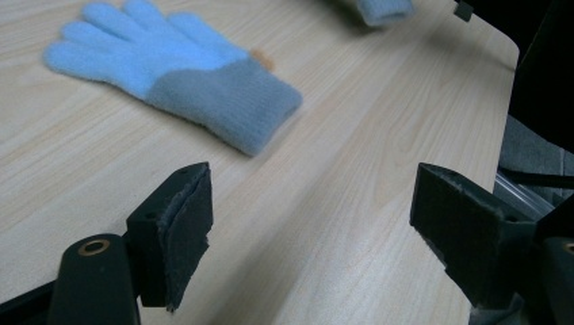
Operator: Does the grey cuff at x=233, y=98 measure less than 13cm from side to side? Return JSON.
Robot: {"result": true}
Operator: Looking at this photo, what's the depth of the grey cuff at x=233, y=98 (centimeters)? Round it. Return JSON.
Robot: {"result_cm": 16}
